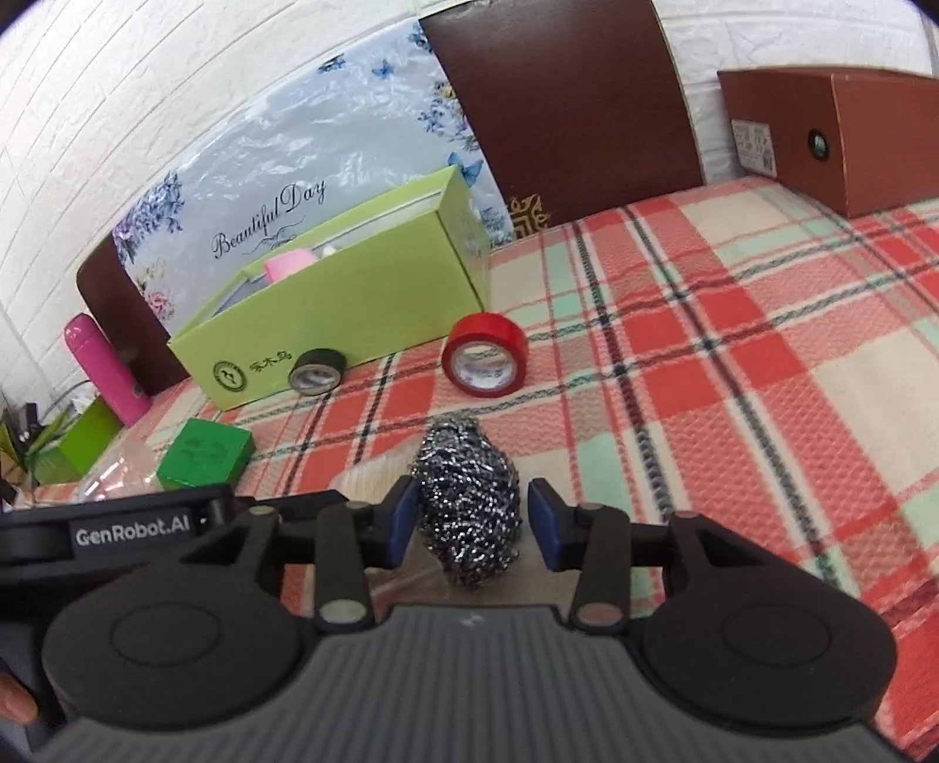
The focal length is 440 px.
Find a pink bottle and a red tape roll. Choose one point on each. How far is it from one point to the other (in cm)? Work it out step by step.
Pink bottle: at (125, 388), depth ≈ 51.8 cm
Red tape roll: at (484, 351), depth ≈ 22.8 cm
Gap in the image plane ≈ 53.8 cm
Depth gap = 51.8 - 22.8 = 29.0 cm
Straight-line distance = √(gap in the image plane² + depth gap²) = √(53.8² + 29.0²) = 61.1 cm
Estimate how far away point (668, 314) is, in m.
0.23
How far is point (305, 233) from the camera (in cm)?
42.0
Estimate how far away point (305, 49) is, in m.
0.33
